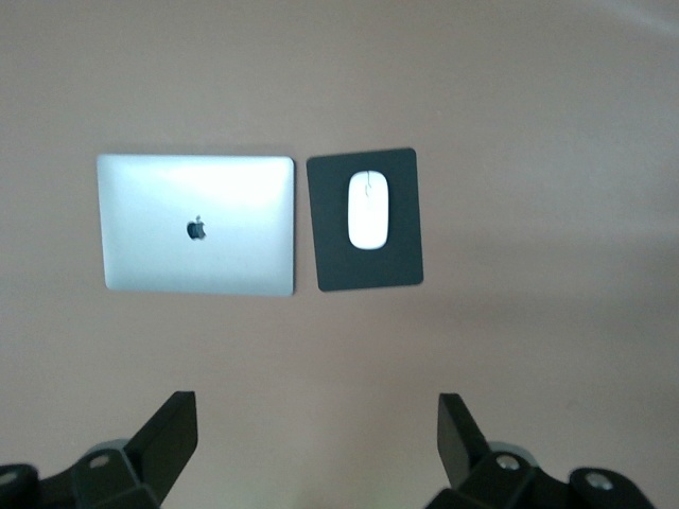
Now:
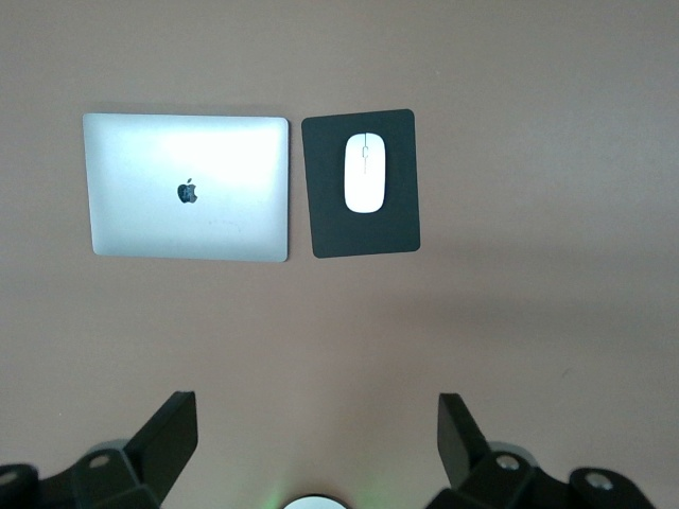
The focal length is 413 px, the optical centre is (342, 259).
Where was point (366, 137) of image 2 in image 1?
[369, 175]
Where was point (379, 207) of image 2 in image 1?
[382, 243]
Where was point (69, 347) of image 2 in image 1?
[82, 378]
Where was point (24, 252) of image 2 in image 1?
[40, 287]
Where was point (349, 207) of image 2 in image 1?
[353, 243]
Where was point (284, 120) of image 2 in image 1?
[290, 159]
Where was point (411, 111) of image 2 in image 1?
[413, 150]
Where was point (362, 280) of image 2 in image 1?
[366, 313]
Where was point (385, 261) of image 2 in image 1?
[389, 295]
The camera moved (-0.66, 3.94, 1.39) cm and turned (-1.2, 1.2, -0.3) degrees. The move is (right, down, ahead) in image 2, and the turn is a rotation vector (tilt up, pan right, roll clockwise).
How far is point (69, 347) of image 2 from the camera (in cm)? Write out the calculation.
Match in image 1: (82, 378)
Lens distortion: small
With the camera's turn undone = (82, 378) rotated by (1.2, -1.2, 0.3) degrees = (71, 369)
Disparity in y = 369 - 347 = 22 px
Pixels from centre = 369 - 259 = 110 px
Depth = (focal length * move down - pixels from centre * move ahead) / disparity = (413 * 3.94 - 110 * 1.39) / 22 = (1627.22 - 152.9) / 22 = 1474.32 / 22 = 67.0 cm
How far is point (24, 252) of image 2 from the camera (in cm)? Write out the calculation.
Match in image 1: (40, 287)
Lens distortion: small
With the camera's turn undone = (40, 287) rotated by (1.2, -1.2, 0.3) degrees = (27, 277)
Disparity in y = 277 - 252 = 25 px
Pixels from centre = 277 - 259 = 18 px
Depth = (focal length * move down - pixels from centre * move ahead) / disparity = (413 * 3.94 - 18 * 1.39) / 25 = (1627.22 - 25.02) / 25 = 1602.2 / 25 = 64.1 cm
